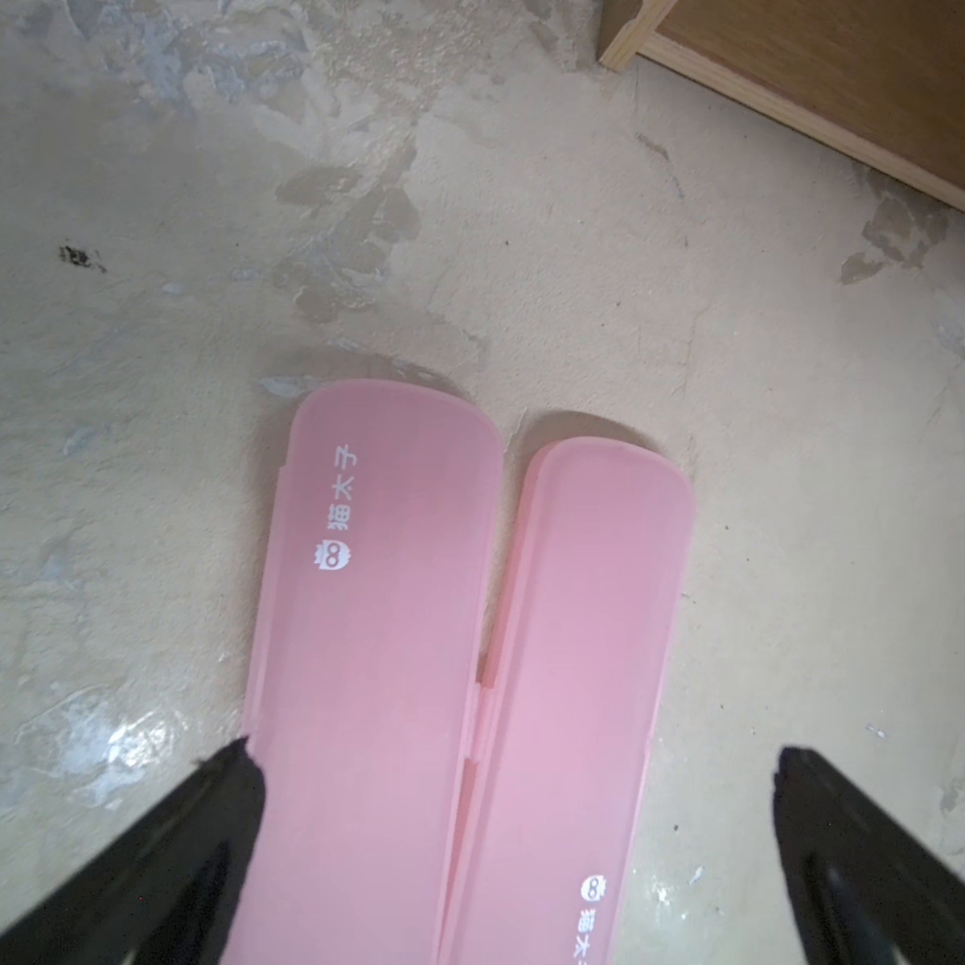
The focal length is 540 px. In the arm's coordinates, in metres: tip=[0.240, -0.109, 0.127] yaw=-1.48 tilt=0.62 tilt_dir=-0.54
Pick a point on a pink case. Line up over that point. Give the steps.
Pink case: at (357, 715)
Where the gripper would land: (417, 632)
Offset right in the picture ≈ -0.019 m
Offset up in the picture ≈ -0.023 m
Picture right, in the arm's axes = (cos(yaw), sin(yaw)) = (cos(-1.48), sin(-1.48)) = (0.091, -0.996)
Picture up, in the arm's axes = (-sin(yaw), cos(yaw)) = (0.996, 0.091)
Move = offset right · picture right + offset up · picture up = -0.019 · (0.091, -0.996) + (-0.023) · (0.996, 0.091) = (-0.025, 0.017) m
New position = tip + move = (0.240, -0.109) + (-0.025, 0.017) = (0.215, -0.092) m
Distance to move = √((-0.025)² + 0.017²) = 0.030 m
Already lined up (within 0.02 m)? 0.030 ≥ 0.02, so no
